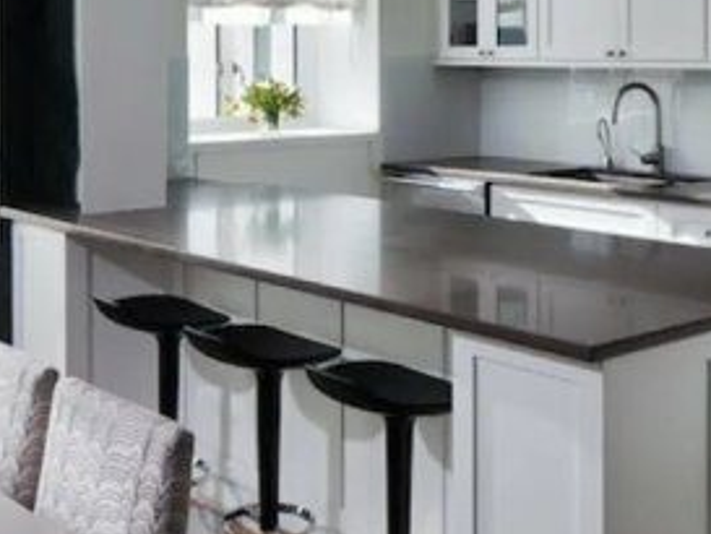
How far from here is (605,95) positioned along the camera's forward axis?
549 cm

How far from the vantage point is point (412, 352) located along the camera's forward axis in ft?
10.1

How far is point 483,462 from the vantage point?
2.47 m

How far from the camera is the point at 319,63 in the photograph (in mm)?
5859

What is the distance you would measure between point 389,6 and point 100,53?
194 centimetres

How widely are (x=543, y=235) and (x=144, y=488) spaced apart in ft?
5.76

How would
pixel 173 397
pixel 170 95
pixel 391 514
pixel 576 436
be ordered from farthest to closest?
pixel 170 95, pixel 173 397, pixel 391 514, pixel 576 436

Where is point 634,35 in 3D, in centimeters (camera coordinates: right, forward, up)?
(105, 500, 87)

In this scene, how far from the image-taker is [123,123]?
406cm

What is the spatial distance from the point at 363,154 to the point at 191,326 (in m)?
2.35

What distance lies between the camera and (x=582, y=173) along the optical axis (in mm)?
5370

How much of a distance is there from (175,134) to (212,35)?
704mm

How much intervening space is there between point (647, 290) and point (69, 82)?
2.06 m

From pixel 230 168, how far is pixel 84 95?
1301mm

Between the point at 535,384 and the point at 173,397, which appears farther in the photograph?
the point at 173,397

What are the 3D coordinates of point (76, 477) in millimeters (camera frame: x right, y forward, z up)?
(-396, 1944, -298)

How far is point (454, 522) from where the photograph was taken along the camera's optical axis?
8.28 feet

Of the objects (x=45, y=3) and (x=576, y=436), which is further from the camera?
(x=45, y=3)

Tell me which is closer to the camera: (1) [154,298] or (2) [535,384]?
(2) [535,384]

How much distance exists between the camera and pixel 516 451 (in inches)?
94.4

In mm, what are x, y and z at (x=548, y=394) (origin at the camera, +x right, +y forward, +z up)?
(330, 2324, -217)

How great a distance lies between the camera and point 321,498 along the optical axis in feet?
11.4

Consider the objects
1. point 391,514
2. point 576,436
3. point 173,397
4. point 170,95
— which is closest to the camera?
point 576,436
